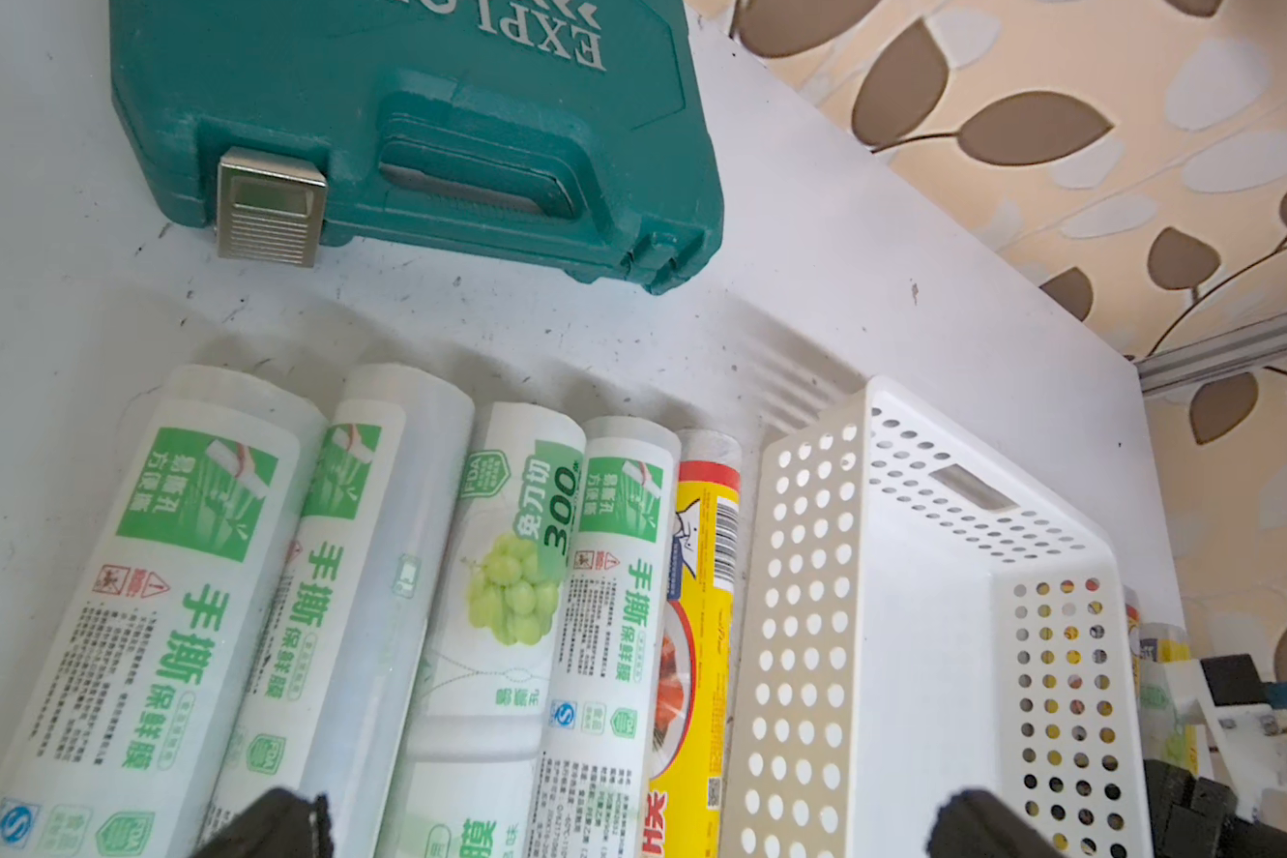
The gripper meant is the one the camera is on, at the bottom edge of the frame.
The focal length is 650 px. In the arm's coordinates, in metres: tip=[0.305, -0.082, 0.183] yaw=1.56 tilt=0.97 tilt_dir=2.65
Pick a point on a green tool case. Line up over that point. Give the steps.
Green tool case: at (429, 40)
Spot straight below the gripper: (385, 763)
Gap right in the image ~ -0.022 m (measured parallel to the ground, though from here the point appears right of the landing spot)
Gap up in the image ~ 0.244 m
Image right, in the arm's axes = (cos(yaw), sin(yaw)) = (cos(1.56), sin(1.56)) = (0.011, 1.000)
Image up, in the arm's axes = (-sin(yaw), cos(yaw)) = (-1.000, 0.011)
Move = gap right * image right + gap up * image up = -0.022 * (0.011, 1.000) + 0.244 * (-1.000, 0.011) = (-0.244, -0.019) m
New position = tip + move = (0.305, -0.082) + (-0.244, -0.019) = (0.061, -0.101) m
Distance to move = sqrt((-0.244)**2 + (-0.019)**2) = 0.245 m
Lined up before moving (within 0.02 m)? 0.245 >= 0.02, so no
